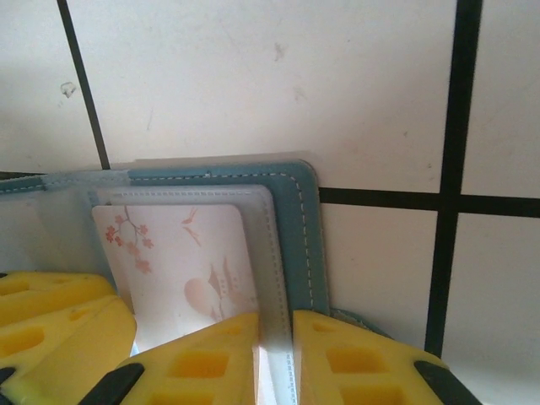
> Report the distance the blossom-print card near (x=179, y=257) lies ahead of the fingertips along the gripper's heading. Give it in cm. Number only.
1.3
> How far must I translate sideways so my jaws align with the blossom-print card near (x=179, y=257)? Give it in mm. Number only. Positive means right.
-29
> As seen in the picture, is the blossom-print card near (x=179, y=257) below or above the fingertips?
above
